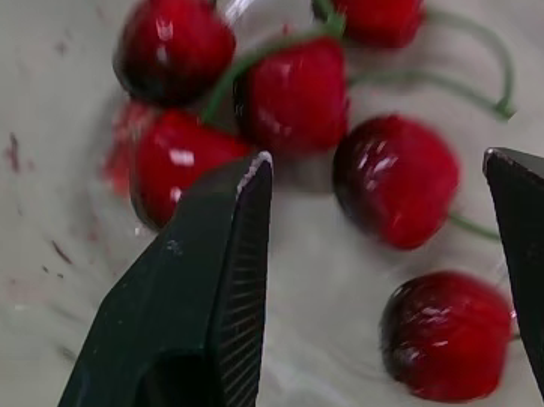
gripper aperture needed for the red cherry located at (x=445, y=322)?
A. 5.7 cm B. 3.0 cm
B
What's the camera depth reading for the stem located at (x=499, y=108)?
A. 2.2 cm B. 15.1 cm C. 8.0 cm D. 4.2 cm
B
